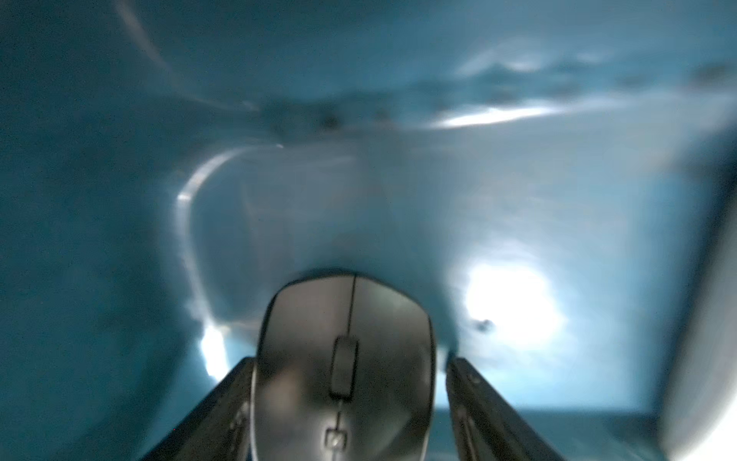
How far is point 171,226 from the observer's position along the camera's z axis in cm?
8.7

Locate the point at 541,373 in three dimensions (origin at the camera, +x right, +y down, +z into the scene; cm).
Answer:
(6.8, 5.1, 9.4)

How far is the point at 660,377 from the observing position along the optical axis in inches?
3.51

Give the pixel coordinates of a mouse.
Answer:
(344, 378)

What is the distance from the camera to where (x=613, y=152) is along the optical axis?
0.069 meters

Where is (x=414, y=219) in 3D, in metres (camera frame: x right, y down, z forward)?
(0.018, -0.001, 0.080)

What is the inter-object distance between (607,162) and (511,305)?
47 millimetres

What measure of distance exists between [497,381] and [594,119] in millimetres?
87

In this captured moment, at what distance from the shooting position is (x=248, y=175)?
3.18 inches

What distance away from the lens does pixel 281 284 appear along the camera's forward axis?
3.63 inches

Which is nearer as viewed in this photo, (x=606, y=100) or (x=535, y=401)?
(x=606, y=100)

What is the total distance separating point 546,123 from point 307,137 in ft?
0.214

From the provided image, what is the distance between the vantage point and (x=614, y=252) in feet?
0.251

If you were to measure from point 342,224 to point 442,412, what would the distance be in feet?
0.271

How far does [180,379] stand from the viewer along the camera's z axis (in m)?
0.092

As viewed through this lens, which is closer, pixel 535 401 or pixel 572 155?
pixel 572 155

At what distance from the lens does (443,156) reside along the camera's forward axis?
74 mm
